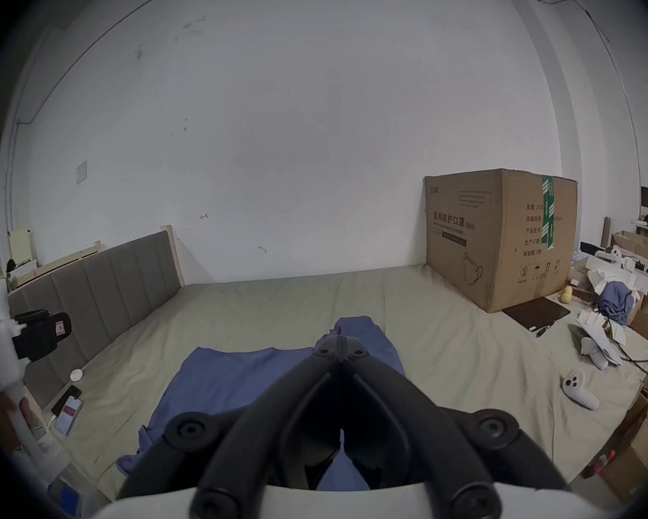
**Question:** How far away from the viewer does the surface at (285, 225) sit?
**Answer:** 1.14 m

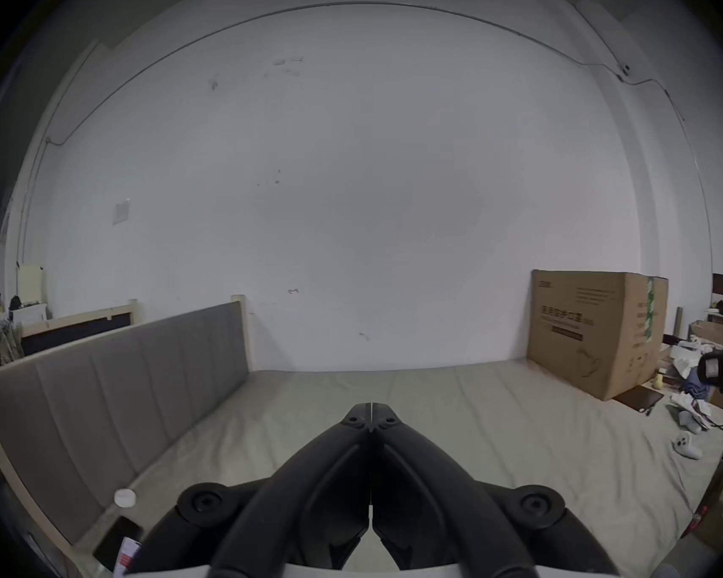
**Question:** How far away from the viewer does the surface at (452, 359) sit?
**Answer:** 1.12 m

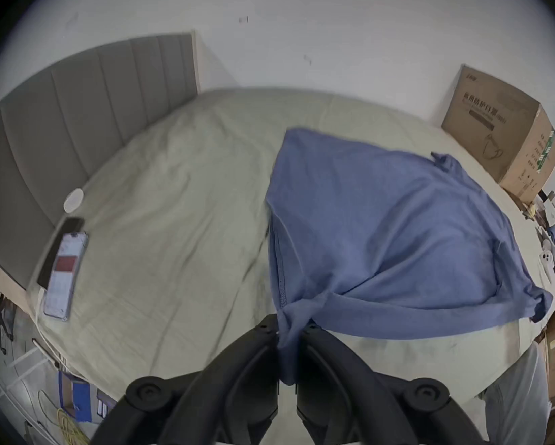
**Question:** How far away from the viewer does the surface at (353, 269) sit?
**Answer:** 0.18 m

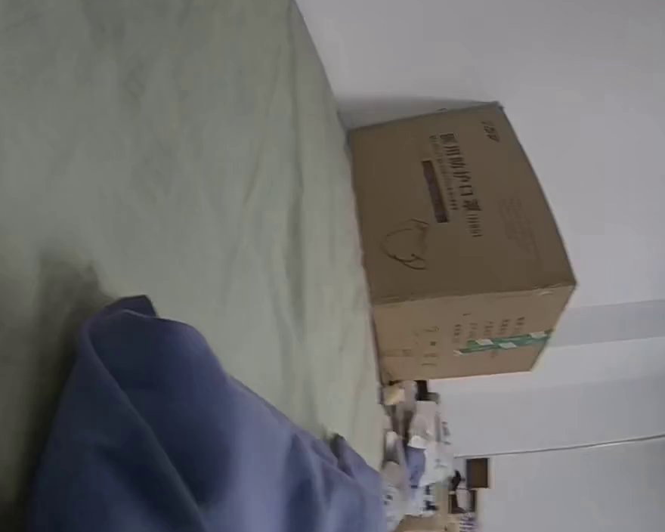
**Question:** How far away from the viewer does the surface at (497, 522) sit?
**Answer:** 2.79 m

